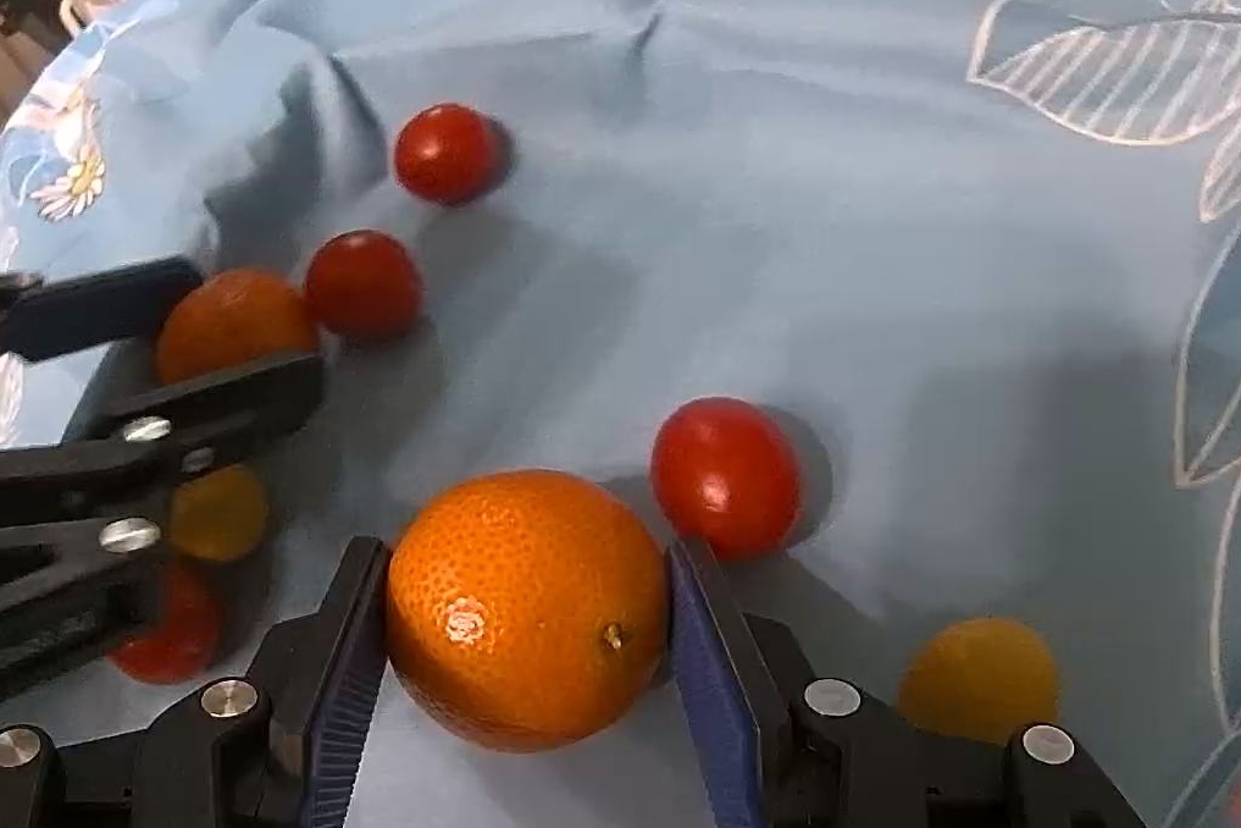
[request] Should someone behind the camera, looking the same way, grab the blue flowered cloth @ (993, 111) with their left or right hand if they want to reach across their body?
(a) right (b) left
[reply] (b) left
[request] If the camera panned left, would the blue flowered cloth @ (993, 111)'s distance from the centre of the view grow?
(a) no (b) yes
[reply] (b) yes
